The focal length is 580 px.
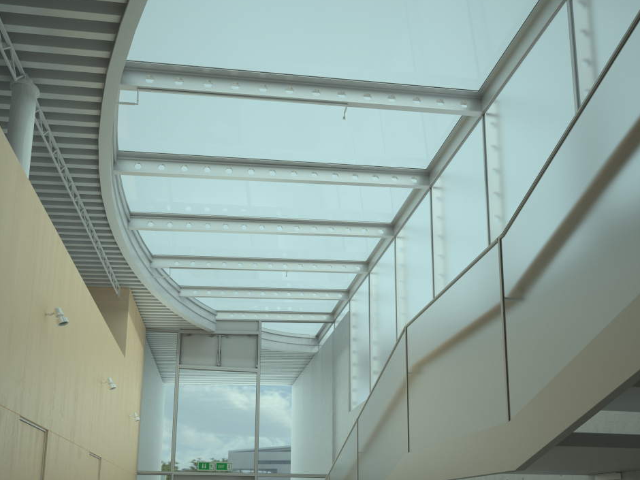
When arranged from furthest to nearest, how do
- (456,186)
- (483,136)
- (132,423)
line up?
1. (132,423)
2. (456,186)
3. (483,136)

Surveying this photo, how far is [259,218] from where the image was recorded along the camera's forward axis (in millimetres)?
10273

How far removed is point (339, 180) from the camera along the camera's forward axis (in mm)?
8936

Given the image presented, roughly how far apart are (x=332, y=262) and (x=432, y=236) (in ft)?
12.0

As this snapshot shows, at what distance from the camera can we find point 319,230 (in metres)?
10.5

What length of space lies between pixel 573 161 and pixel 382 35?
4468 millimetres

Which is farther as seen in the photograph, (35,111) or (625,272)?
(35,111)

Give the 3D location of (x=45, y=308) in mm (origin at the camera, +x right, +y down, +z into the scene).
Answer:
(-2750, 667, 5874)

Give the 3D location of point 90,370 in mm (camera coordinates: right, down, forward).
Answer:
(-3188, 1760, 7904)

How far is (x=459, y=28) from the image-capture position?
22.2 ft

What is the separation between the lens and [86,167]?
7691 millimetres

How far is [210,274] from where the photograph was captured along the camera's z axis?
41.0 feet

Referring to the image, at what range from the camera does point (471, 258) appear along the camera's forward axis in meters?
7.35

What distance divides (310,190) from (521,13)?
3887mm

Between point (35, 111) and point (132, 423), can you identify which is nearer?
point (35, 111)

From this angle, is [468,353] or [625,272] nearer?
[625,272]

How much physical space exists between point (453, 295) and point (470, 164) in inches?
173

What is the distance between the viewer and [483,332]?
3.23 meters

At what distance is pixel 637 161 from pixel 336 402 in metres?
12.4

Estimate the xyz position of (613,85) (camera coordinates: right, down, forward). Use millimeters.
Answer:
(1135, -569, 2501)

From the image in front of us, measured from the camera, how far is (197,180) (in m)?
9.11

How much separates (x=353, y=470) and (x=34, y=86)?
4837 mm

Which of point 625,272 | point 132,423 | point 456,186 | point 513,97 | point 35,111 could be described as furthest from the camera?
point 132,423
